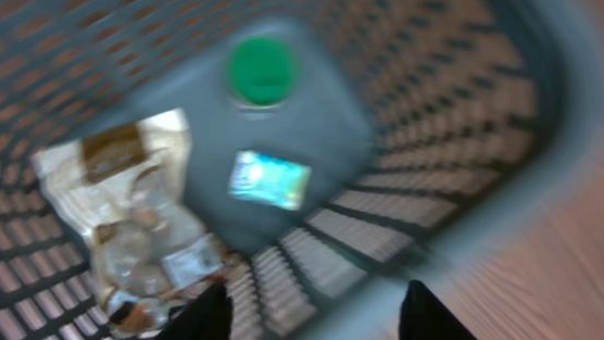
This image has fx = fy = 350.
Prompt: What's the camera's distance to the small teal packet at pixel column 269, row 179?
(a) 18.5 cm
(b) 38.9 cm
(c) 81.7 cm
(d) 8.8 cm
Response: b

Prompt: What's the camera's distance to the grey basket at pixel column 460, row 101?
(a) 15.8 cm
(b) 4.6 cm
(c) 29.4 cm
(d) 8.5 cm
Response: c

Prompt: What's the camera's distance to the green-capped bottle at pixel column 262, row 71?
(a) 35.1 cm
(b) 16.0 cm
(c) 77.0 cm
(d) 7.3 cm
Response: a

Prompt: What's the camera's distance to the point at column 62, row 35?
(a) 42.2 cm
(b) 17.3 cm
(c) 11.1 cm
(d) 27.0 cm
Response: d

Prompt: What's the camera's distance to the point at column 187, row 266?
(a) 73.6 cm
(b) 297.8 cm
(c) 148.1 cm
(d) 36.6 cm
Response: d

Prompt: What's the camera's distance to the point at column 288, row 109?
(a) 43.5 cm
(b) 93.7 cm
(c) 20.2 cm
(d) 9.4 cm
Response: a

